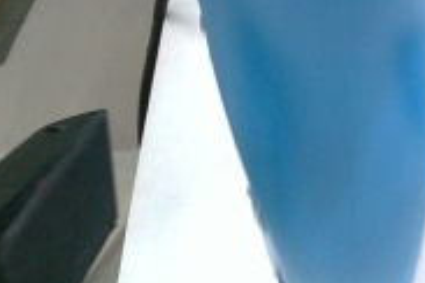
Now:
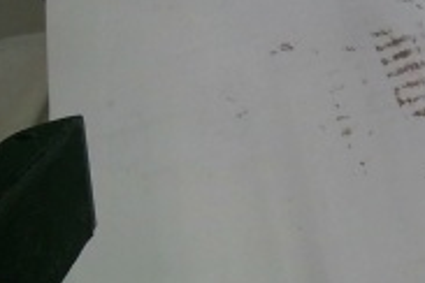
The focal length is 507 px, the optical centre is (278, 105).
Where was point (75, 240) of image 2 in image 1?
on the gripper
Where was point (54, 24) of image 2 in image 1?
[147, 182]
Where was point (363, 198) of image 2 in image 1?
out of view
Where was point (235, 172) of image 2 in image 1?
out of view
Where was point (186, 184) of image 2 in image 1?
out of view
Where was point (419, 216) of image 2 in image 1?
out of view
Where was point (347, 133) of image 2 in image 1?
out of view
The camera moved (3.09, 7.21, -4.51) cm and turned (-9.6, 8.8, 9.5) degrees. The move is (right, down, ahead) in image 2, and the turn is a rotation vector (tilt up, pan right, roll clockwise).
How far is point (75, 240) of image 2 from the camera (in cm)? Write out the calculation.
In image 1: it moves with the camera, so can't triangulate
Depth by eye ≈ 8.6 cm
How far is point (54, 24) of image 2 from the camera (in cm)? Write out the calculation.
In image 1: (147, 182)
Lens distortion: small
Without the rotation = (147, 182) rotated by (9.6, -8.8, -9.5) degrees = (71, 126)
Parallax in y = 126 − 24 = 102 px
Pixels from centre = 126 − 105 = 21 px
Depth = (focal length × move down − pixels from centre × move ahead) ÷ parallax = (507 × 7.21 − 21 × (-4.51)) ÷ 102 = (3655.47 − (-94.71)) ÷ 102 = 3750.18 ÷ 102 = 36.8 cm
